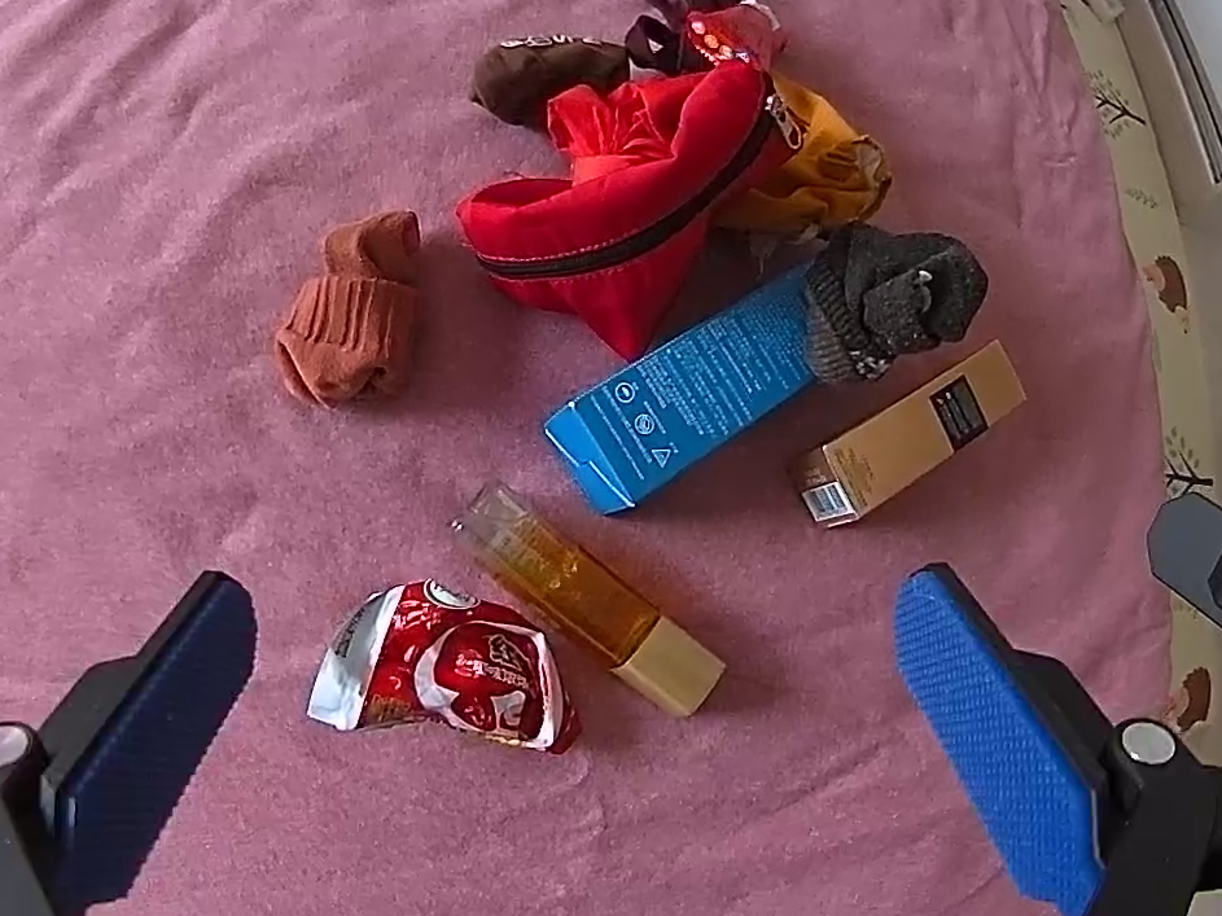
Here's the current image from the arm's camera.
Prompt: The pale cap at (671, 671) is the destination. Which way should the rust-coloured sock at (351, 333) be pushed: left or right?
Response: Right

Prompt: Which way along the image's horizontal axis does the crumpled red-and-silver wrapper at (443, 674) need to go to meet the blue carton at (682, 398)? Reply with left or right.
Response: Right

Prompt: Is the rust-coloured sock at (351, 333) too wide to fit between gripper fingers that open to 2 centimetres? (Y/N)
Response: Y

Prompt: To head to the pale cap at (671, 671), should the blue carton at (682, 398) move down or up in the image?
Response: Down

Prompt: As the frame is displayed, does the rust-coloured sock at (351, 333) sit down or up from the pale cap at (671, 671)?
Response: Up

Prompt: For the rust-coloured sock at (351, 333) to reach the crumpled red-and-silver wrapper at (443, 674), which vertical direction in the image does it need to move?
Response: Down

